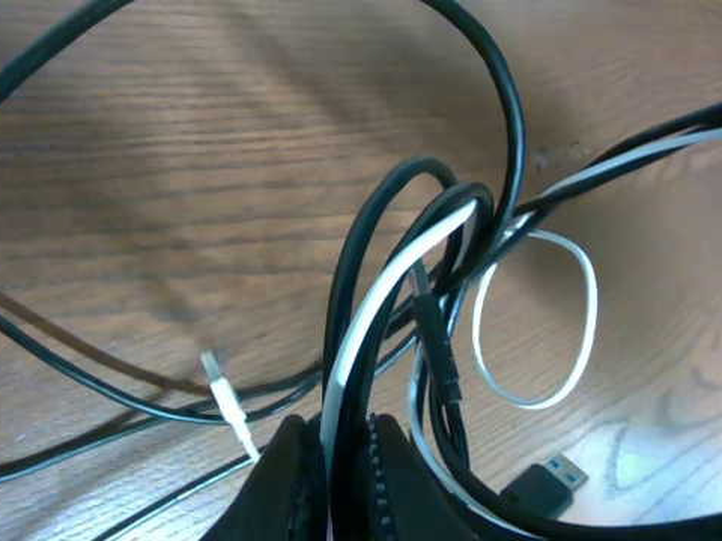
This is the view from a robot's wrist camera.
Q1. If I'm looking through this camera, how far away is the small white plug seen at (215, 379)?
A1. 0.231 metres

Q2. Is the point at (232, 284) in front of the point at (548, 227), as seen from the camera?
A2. Yes

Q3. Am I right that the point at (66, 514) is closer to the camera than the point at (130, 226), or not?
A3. Yes

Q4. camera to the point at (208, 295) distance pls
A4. 0.237 metres

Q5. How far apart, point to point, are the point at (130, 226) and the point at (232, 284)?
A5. 0.055 metres

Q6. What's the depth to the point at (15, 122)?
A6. 0.204 metres

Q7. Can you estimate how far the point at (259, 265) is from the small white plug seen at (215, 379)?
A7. 0.062 metres

